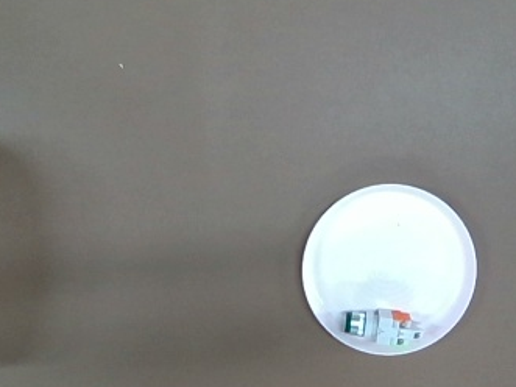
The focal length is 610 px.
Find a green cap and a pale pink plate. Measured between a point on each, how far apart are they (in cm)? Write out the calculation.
Green cap: at (379, 326), depth ≈ 63.4 cm
Pale pink plate: at (388, 252), depth ≈ 65.5 cm
Offset in the image plane ≈ 7.9 cm
Depth offset = 65.5 − 63.4 = 2.1 cm
Straight-line distance = √(offset in the image plane² + depth offset²) = √(7.9² + 2.1²) = 8.2 cm
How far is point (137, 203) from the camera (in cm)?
65.8
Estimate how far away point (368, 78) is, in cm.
63.0
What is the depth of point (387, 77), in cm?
62.9
